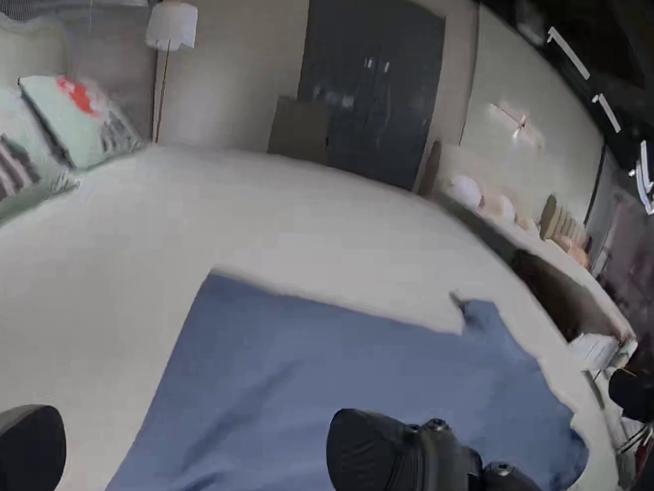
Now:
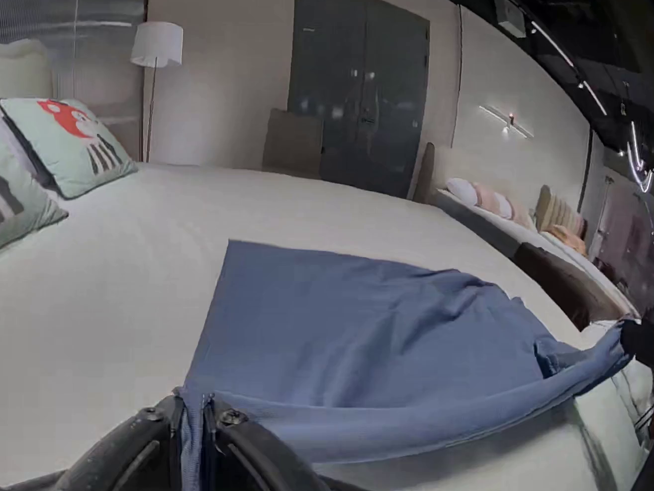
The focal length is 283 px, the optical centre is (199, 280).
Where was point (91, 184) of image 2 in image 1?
[101, 159]
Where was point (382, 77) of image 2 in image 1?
[395, 70]
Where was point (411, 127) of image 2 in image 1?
[420, 124]
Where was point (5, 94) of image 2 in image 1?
[23, 72]
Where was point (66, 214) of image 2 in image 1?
[77, 185]
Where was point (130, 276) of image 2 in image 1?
[131, 238]
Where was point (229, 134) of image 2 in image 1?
[239, 116]
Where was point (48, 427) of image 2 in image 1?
[57, 344]
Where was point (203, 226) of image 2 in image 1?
[199, 201]
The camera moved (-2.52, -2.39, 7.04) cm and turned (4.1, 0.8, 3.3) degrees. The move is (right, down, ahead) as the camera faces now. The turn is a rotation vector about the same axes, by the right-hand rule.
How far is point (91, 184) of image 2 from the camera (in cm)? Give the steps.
In image 1: (101, 159)
Lens distortion: too large to triangulate
Estimated depth ≈ 76.8 cm
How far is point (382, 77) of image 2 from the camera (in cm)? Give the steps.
In image 1: (395, 70)
Lens distortion: too large to triangulate
Estimated depth ≈ 186.5 cm
